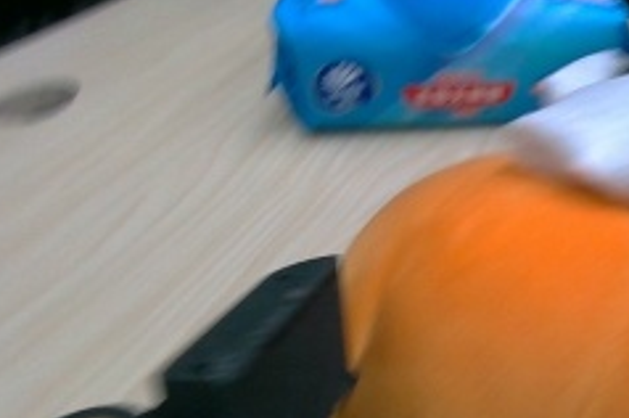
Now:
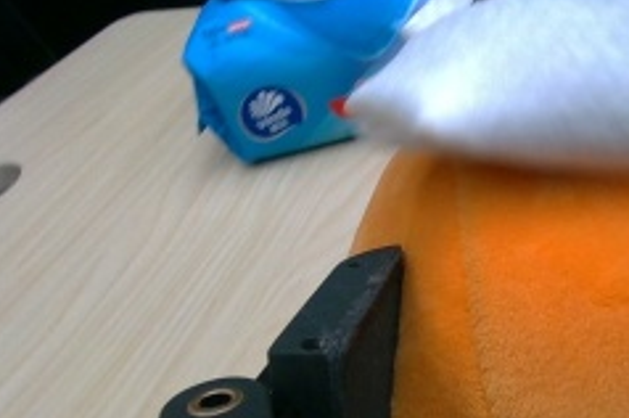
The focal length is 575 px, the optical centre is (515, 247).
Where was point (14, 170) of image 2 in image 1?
[72, 89]
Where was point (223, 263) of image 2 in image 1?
[270, 223]
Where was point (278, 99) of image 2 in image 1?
[354, 74]
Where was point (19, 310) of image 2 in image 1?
[59, 229]
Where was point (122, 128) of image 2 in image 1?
[186, 70]
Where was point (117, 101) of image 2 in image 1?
[184, 44]
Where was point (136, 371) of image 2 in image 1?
[168, 313]
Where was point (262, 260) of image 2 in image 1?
[310, 228]
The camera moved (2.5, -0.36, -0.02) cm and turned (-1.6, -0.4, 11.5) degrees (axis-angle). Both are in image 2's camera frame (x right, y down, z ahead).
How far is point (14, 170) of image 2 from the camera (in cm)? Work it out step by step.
Match in image 1: (72, 89)
Lens distortion: small
Without the rotation = (72, 89) rotated by (1.6, 0.4, -11.5) degrees = (52, 164)
Shift in x = 52 − 14 = 38 px
Pixels from centre = 52 − 515 = -463 px
Depth = (focal length × move right − pixels from centre × move ahead) / shift = (575 × 2.5 − (-463) × (-0.02)) / 38 = (1437.5 − 9.26) / 38 = 1428.24 / 38 = 37.6 cm
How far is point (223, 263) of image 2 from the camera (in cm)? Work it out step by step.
Match in image 1: (270, 223)
Lens distortion: small
Without the rotation = (270, 223) rotated by (1.6, 0.4, -11.5) degrees = (273, 256)
Shift in x = 273 − 223 = 50 px
Pixels from centre = 273 − 515 = -242 px
Depth = (focal length × move right − pixels from centre × move ahead) / shift = (575 × 2.5 − (-242) × (-0.02)) / 50 = (1437.5 − 4.84) / 50 = 1432.66 / 50 = 28.7 cm
